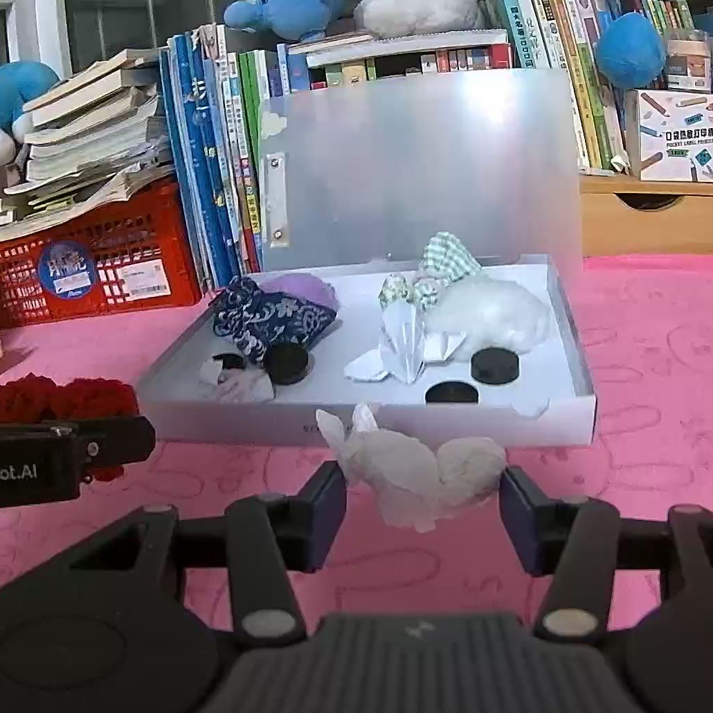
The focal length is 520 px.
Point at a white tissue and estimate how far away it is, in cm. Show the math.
Position in the image: (421, 486)
Edges: (336, 454), (487, 495)
Span in pixels = √((487 − 336)² + (495 − 454)²) = 156 px
True span ≈ 4.4 cm
Distance = focal length × true span / span in pixels = 520 × 4.4 / 156 = 14.7 cm
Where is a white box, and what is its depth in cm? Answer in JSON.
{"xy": [682, 137], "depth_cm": 45.4}
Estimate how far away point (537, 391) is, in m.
0.33
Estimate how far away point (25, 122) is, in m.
0.45
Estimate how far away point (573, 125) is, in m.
0.44
